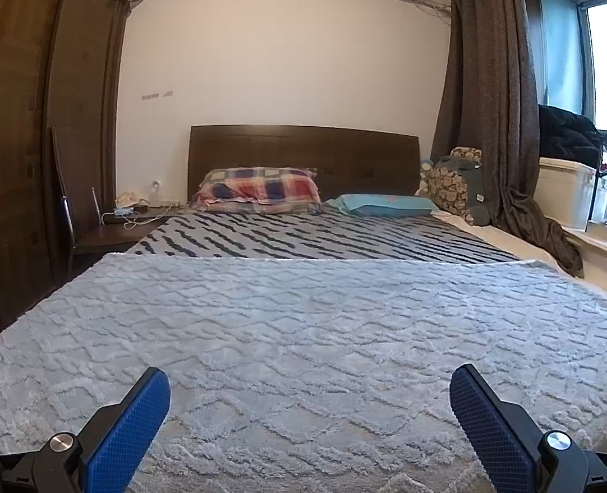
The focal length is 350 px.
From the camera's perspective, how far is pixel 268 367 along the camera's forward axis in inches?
18.17

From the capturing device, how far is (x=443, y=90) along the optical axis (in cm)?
210.7

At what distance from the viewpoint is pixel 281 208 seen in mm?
1729

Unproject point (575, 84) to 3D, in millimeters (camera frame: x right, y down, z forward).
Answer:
(1766, -1113, 1556)

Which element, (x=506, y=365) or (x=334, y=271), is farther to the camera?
(x=334, y=271)

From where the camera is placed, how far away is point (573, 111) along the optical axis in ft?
5.254

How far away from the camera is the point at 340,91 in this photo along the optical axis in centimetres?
207.2

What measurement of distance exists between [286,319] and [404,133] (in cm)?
192.7

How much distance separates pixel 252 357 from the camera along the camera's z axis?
0.483 metres

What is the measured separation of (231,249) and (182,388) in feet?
2.534

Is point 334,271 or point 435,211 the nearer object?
point 334,271

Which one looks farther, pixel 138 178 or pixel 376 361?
pixel 138 178

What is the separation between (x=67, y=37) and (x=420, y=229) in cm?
206.1

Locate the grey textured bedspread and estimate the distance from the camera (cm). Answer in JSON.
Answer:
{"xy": [312, 360], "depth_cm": 48.6}

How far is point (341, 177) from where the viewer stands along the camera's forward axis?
2.129 m

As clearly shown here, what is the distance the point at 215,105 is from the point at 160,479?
83.41 inches

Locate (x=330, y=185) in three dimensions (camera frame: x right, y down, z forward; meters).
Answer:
(0.168, -0.378, 2.128)

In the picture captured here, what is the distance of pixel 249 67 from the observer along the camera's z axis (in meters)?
1.973
